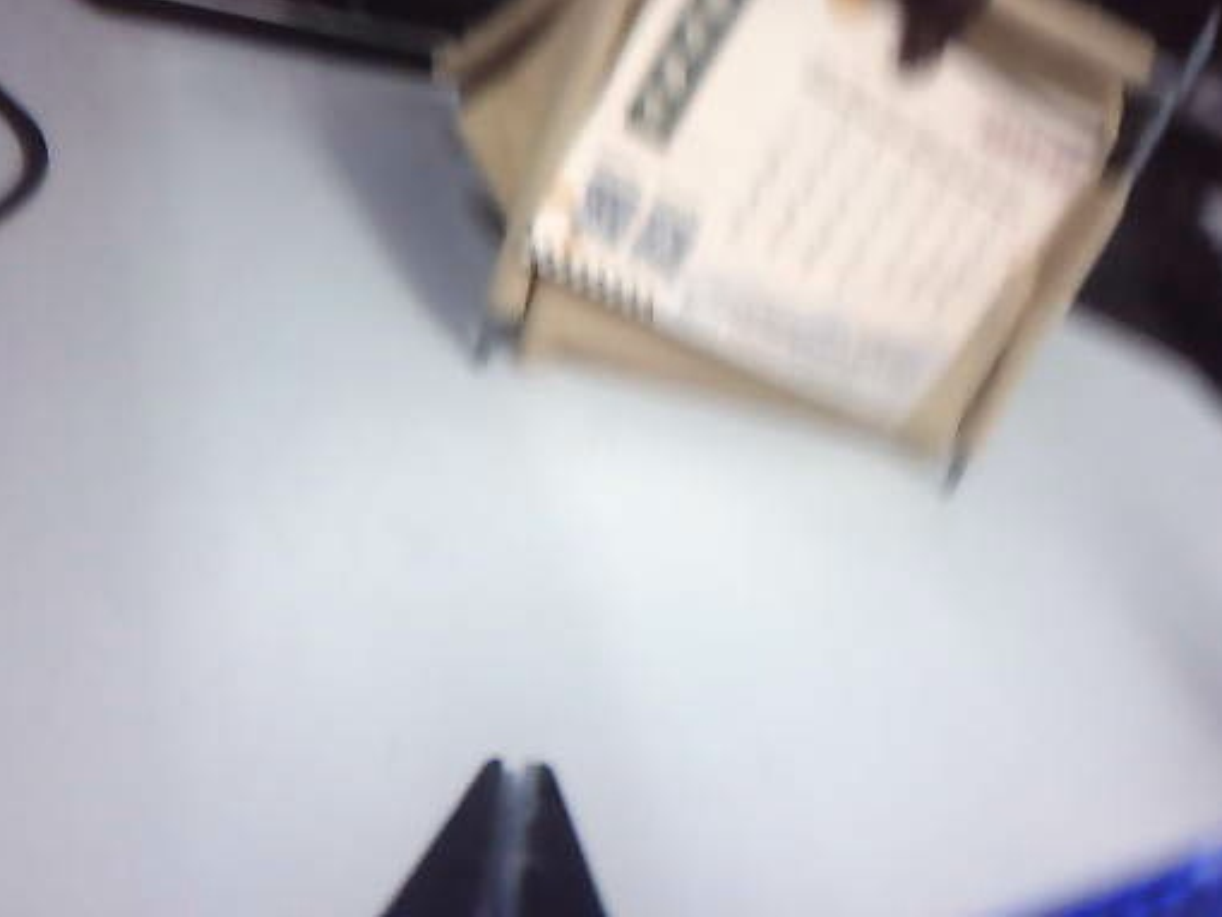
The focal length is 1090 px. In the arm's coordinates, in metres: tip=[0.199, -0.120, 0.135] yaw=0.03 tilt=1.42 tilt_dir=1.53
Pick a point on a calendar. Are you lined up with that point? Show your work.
Calendar: pixel (795, 174)
Going straight down, the gripper lands: below the image
Offset right in the image ≈ 0.083 m
Offset up in the image ≈ 0.236 m
Image right, in the arm's axes = (cos(yaw), sin(yaw)) = (cos(0.03), sin(0.03)) = (1.000, 0.030)
Image up, in the arm's axes = (-sin(yaw), cos(yaw)) = (-0.030, 1.000)
Move = offset right × image right + offset up × image up = 0.083 × (1.000, 0.030) + 0.236 × (-0.030, 1.000) = (0.076, 0.238) m
Goal = tip + move = (0.199, -0.120) + (0.076, 0.238) = (0.275, 0.118) m
Length of the move = √(0.076² + 0.238²) = 0.250 m
Lined up (within 0.02 m)? 0.250 ≥ 0.02, so no
